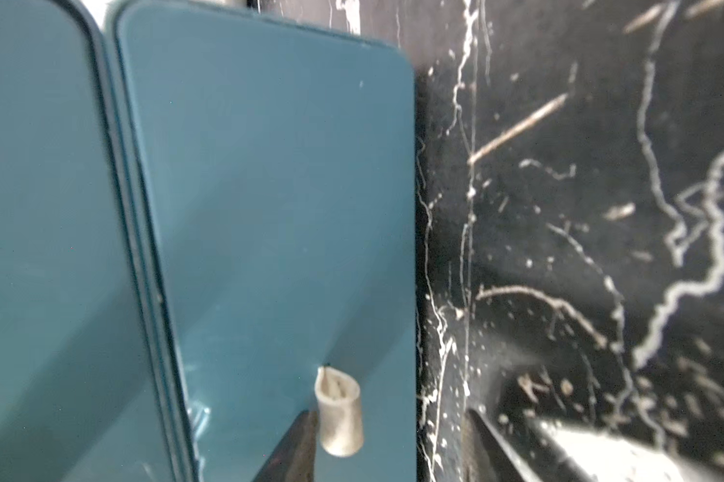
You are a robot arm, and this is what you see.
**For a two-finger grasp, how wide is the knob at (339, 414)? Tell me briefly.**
That'd be about 1.1 centimetres.

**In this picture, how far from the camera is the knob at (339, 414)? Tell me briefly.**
Somewhere near 8.6 centimetres.

